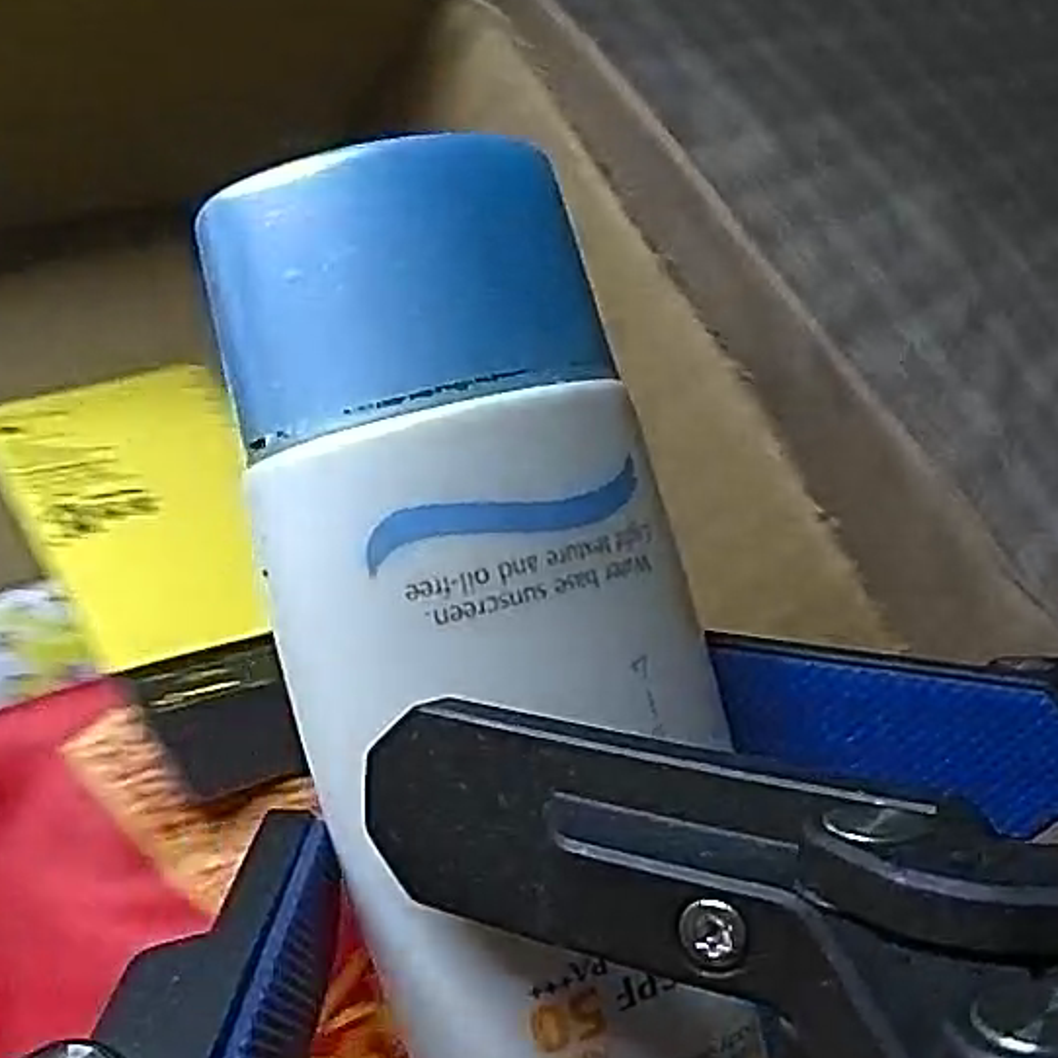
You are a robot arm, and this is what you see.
(1) Tell me if the blue cap would slide into a 1.7 cm opening without touching the sides.
Solution: No.
(2) The yellow card near x=116, y=479 and the blue cap near x=387, y=276: distance, in cm?
Solution: ~8.7 cm.
(3) Estimate depth: the blue cap. (Unit: cm)
Solution: ~11.4 cm.
